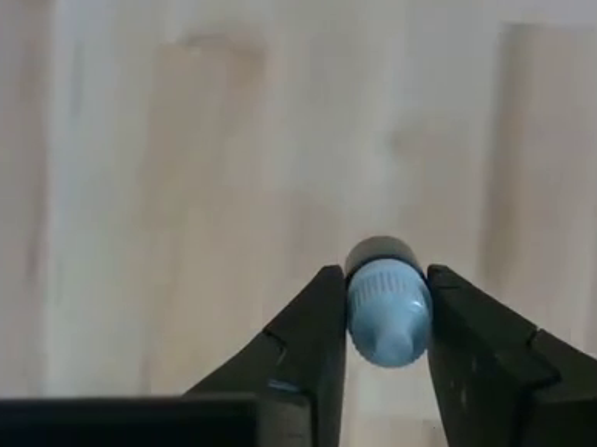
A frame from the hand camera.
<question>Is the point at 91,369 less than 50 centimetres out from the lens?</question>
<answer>Yes</answer>
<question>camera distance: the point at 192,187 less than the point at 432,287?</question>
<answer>No</answer>
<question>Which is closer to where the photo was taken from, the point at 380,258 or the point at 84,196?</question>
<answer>The point at 380,258</answer>
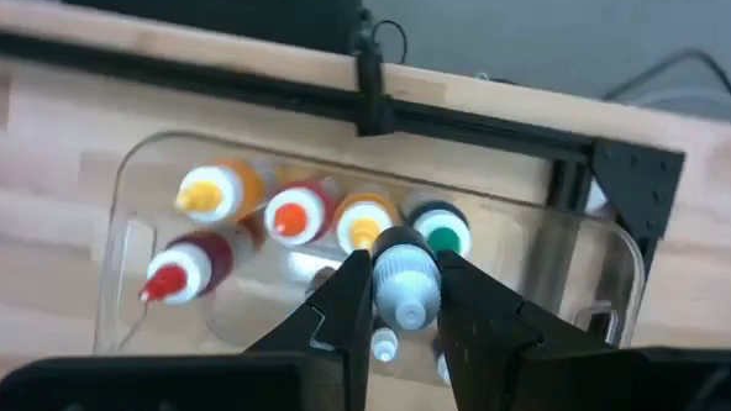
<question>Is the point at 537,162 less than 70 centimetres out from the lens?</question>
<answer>Yes</answer>
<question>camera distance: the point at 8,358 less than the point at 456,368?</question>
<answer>No</answer>
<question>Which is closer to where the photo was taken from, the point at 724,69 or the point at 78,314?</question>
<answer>The point at 78,314</answer>
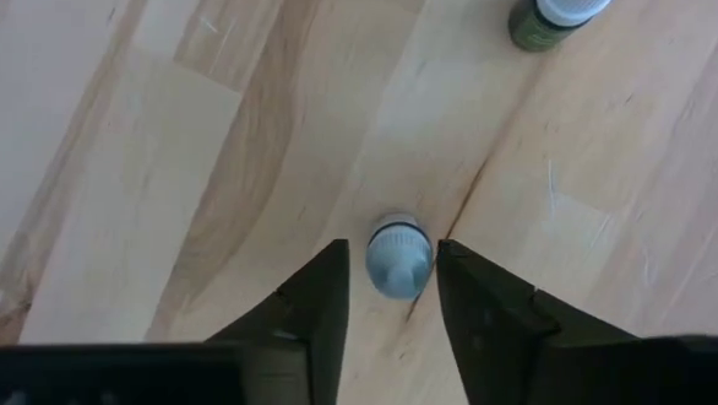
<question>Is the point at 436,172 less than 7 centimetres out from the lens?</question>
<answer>No</answer>
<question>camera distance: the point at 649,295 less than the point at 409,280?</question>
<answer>No</answer>
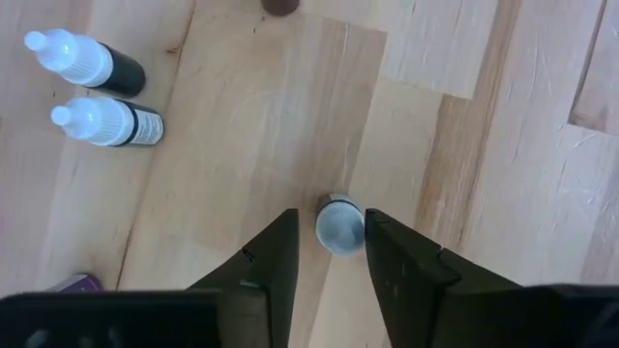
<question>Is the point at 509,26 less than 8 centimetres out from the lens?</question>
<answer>No</answer>
